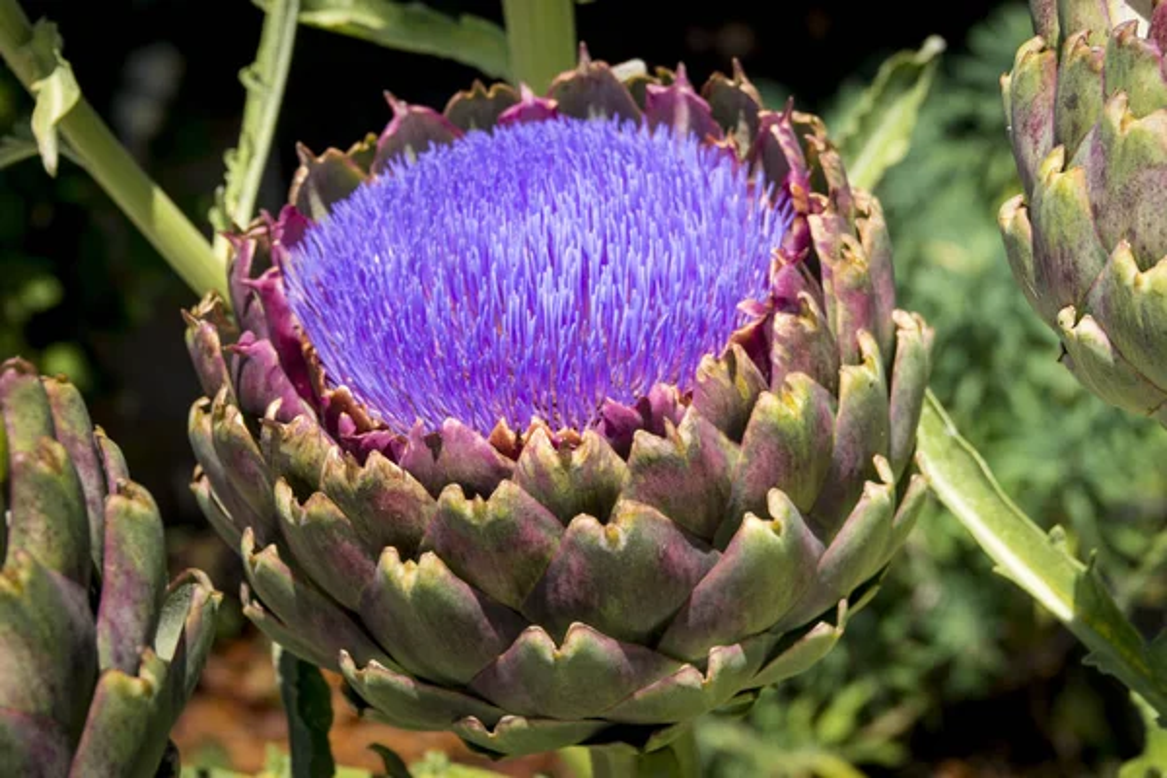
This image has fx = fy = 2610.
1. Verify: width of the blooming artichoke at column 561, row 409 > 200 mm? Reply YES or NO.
NO
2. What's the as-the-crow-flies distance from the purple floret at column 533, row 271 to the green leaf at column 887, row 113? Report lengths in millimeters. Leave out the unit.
125
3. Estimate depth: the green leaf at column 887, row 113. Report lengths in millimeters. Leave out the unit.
534
